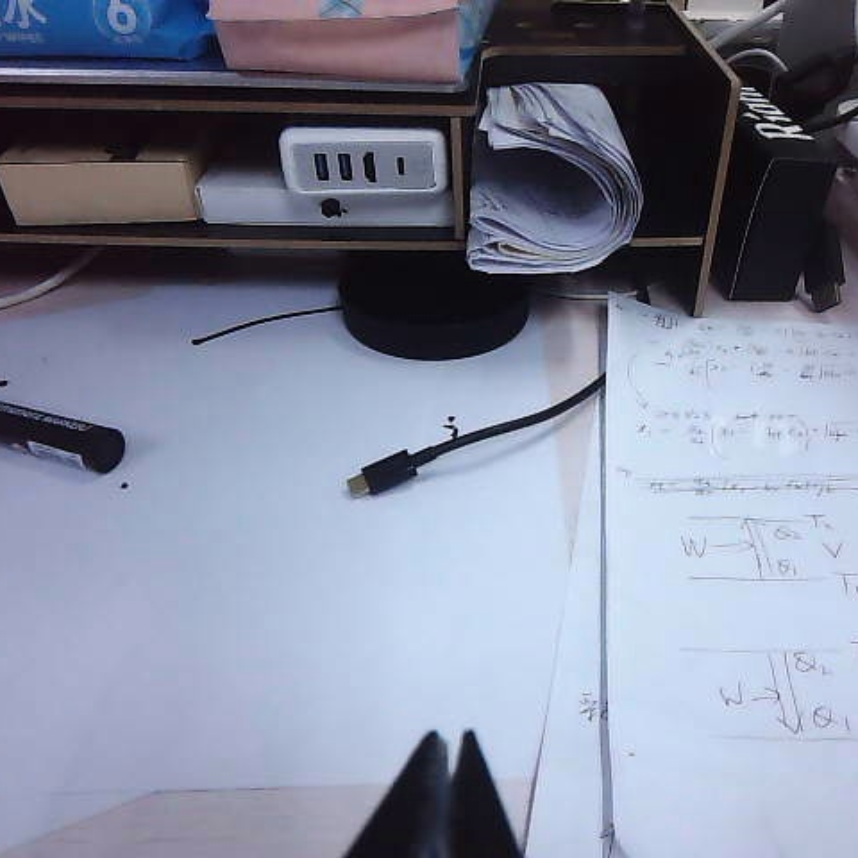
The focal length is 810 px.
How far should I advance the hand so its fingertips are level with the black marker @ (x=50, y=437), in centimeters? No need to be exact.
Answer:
20 cm.
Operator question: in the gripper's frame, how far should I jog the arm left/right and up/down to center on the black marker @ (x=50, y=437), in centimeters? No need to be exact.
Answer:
Left: 18 cm, then down: 9 cm.
